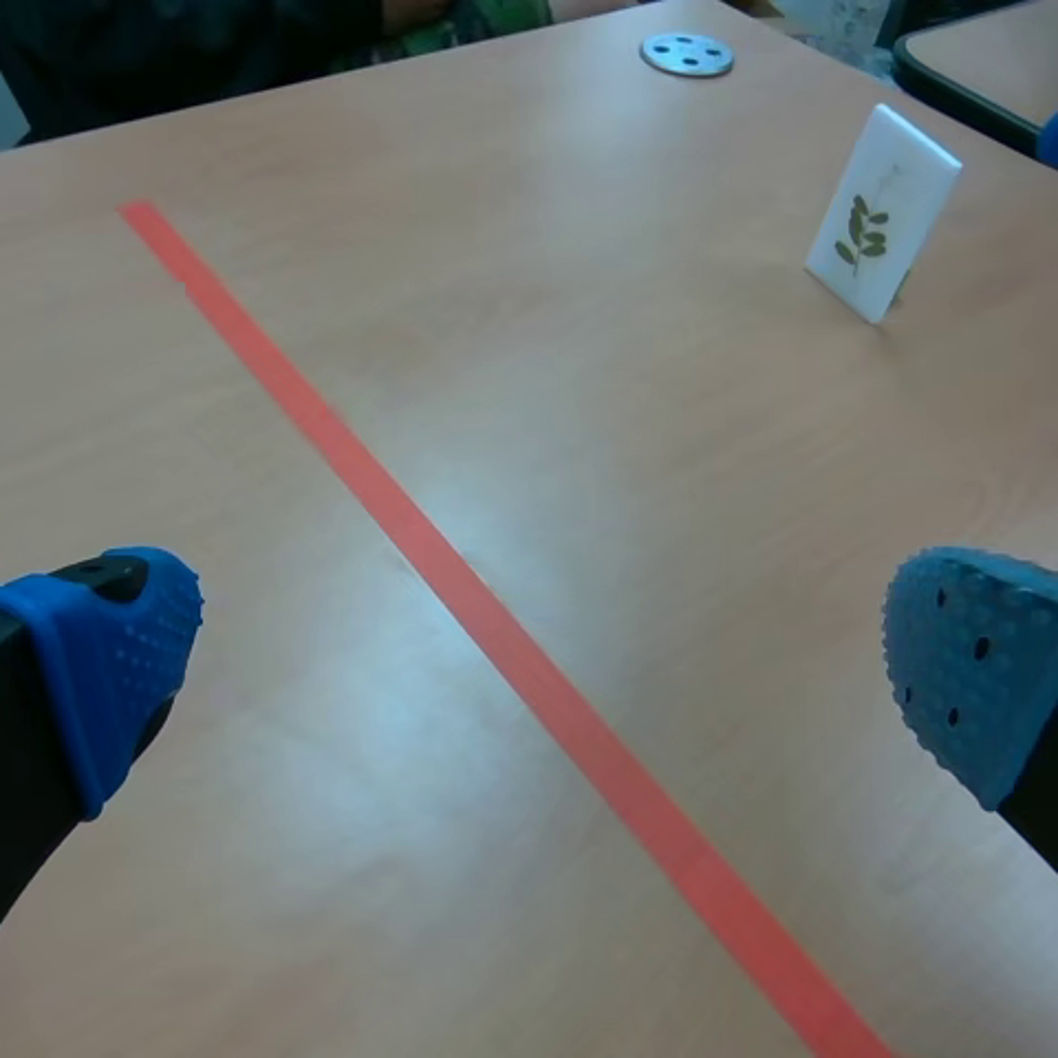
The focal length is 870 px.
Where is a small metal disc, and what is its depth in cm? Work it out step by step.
Location: (686, 49)
Opposite edges: (639, 49), (733, 60)
Size in pixels = √((733 - 639)² + (60 - 49)²) = 95 px
Actual size ≈ 7.3 cm
Depth = focal length · actual size / size in pixels = 870 · 7.3 / 95 = 66.9 cm
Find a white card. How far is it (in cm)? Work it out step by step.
Location: (884, 214)
Opposite edges: (839, 297), (920, 134)
Size in pixels = √((920 - 839)² + (297 - 134)²) = 182 px
Actual size ≈ 9.1 cm
Depth = focal length · actual size / size in pixels = 870 · 9.1 / 182 = 43.5 cm
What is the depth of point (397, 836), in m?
0.290
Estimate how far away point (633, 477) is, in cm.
39.8
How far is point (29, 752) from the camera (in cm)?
8.4
